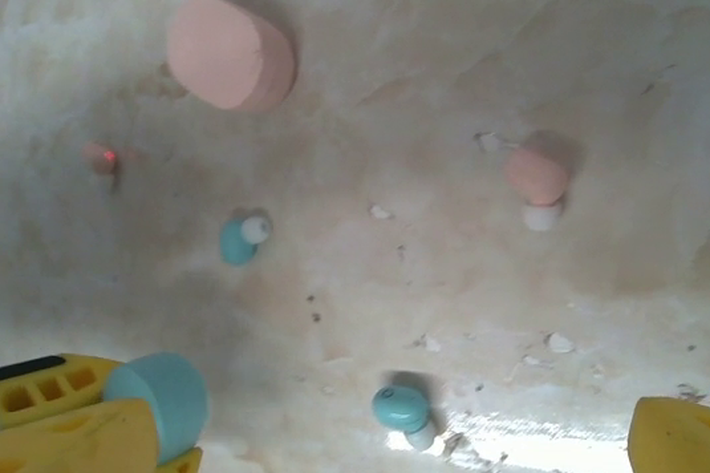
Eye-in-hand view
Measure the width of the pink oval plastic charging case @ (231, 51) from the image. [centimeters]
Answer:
4.1 cm
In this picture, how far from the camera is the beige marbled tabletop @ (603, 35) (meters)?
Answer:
0.163 m
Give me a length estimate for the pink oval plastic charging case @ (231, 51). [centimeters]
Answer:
6.1 cm
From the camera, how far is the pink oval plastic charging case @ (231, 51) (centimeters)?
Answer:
20.7 cm
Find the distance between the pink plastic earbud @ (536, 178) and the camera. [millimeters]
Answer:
165 mm
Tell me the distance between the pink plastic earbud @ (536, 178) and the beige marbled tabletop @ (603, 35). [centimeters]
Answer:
4.9 cm
